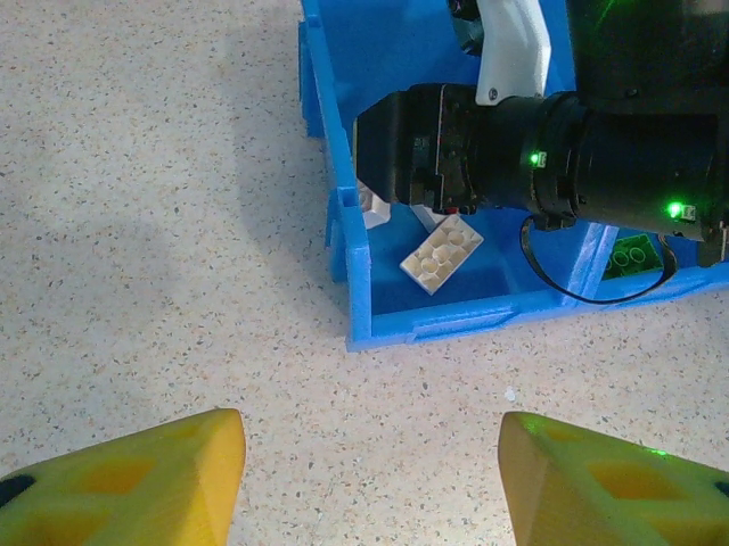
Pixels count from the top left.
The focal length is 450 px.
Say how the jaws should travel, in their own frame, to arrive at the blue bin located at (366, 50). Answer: 6 mm left; 71 mm up; 325 mm forward.
